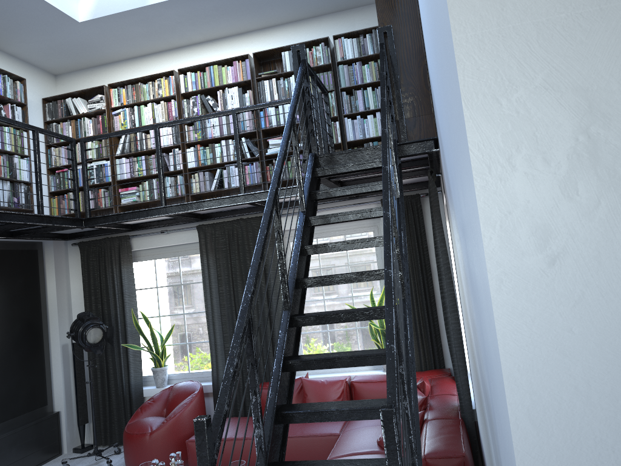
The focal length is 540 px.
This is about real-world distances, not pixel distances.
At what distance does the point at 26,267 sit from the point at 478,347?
18.3 feet

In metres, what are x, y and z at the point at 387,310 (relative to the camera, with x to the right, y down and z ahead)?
(0.27, 0.35, 1.89)

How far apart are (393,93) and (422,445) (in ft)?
7.60

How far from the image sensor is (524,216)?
1.01m

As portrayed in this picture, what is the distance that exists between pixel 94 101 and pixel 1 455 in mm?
3873

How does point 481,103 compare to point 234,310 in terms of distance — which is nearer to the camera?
point 481,103

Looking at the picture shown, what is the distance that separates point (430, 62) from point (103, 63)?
198 inches

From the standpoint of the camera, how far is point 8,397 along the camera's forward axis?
5.55 metres

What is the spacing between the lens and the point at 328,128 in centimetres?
486

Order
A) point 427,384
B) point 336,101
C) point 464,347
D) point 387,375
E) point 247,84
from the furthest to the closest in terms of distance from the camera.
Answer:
1. point 247,84
2. point 336,101
3. point 464,347
4. point 427,384
5. point 387,375

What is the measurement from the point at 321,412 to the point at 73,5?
502 centimetres

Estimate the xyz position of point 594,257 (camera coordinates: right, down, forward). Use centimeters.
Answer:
(52, 8, 98)

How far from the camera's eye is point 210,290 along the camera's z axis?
19.5 ft

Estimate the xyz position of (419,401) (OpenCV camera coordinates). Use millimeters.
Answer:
(843, 1475, 4163)

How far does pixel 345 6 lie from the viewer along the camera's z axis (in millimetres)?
5868

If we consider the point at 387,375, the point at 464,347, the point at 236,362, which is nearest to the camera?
the point at 387,375

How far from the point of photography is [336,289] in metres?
5.89

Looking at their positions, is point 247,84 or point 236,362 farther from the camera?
point 247,84

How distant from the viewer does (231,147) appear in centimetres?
586

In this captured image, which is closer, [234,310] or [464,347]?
[464,347]

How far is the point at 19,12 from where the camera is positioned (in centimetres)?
520

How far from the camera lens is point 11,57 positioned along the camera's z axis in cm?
610

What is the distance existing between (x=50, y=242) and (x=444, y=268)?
473cm
